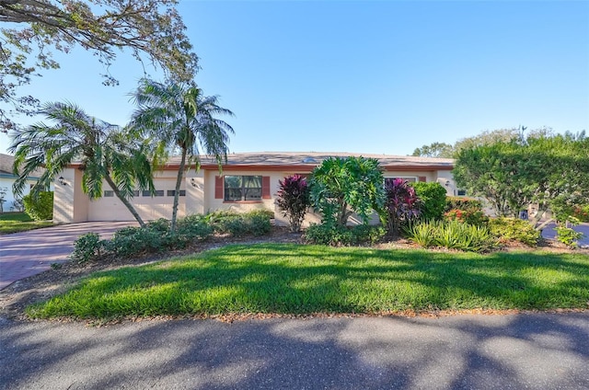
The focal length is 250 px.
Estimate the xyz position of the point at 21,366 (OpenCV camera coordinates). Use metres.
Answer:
(-2.39, 1.51, 2.16)

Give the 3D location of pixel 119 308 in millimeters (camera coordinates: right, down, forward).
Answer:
(-2154, 1396, 3021)

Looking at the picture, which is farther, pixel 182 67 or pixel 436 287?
pixel 182 67

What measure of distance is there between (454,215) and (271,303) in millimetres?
6674

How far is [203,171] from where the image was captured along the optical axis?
12219 millimetres

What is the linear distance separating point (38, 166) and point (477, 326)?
9.36m

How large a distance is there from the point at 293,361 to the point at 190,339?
42.9 inches

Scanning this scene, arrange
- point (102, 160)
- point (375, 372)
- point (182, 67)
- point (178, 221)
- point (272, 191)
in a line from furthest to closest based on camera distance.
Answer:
point (272, 191) → point (178, 221) → point (182, 67) → point (102, 160) → point (375, 372)

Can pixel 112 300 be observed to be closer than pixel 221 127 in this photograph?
Yes

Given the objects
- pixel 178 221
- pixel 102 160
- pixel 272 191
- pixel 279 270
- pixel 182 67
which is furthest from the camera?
pixel 272 191

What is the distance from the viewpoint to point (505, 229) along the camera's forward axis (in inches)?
267

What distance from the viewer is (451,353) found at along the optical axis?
2256 mm

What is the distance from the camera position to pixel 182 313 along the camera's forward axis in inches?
118

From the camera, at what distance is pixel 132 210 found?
7.11 m

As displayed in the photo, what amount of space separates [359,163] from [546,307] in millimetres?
4599

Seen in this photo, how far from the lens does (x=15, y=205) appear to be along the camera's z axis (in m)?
18.5

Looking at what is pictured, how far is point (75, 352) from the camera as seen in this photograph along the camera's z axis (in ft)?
7.63

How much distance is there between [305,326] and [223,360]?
36.2 inches

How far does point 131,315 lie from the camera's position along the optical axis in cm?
296

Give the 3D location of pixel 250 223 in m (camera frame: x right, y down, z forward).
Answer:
(-1.46, 0.94, 8.23)

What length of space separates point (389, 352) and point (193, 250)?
530 centimetres

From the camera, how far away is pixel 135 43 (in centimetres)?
675

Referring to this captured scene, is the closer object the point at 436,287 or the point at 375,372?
the point at 375,372
